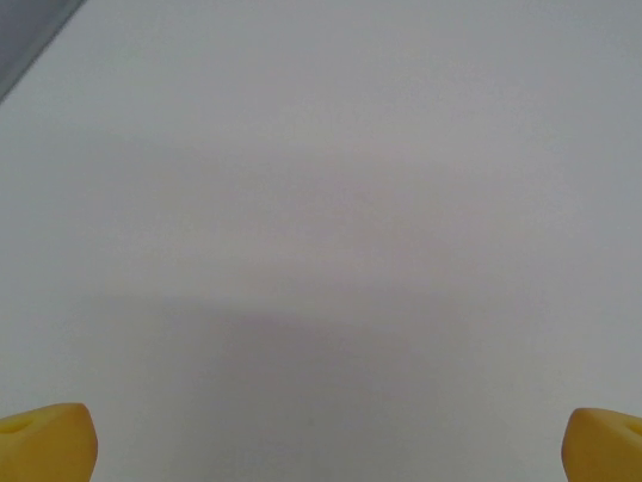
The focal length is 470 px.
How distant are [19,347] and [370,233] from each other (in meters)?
0.18

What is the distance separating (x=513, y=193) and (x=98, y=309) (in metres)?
0.23

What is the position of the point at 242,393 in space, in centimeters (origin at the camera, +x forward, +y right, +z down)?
(20.3, -3.4, 6.7)

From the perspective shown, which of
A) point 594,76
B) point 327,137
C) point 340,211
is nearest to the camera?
point 340,211

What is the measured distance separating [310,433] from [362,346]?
0.149ft

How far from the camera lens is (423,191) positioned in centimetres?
27.1

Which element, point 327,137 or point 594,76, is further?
point 594,76

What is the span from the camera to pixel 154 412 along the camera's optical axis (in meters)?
0.20

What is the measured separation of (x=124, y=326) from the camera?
0.725 feet

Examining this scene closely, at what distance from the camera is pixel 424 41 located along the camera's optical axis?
357 millimetres

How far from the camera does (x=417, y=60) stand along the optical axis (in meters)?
0.34

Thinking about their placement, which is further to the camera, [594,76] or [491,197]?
[594,76]

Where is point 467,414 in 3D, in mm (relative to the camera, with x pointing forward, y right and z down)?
(198, 63, 75)

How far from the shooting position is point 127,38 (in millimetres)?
354

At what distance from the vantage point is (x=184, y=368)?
210mm

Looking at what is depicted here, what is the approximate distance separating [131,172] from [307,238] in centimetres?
11.3

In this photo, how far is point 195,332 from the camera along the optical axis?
220 mm

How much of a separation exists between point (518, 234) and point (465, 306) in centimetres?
5.7

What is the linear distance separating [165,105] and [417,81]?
0.17m

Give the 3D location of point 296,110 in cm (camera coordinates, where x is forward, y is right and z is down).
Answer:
(31.0, -1.6, -8.5)

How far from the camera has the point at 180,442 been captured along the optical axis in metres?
0.19

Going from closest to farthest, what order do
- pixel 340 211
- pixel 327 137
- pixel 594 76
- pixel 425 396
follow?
pixel 425 396 < pixel 340 211 < pixel 327 137 < pixel 594 76

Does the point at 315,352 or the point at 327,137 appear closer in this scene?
the point at 315,352
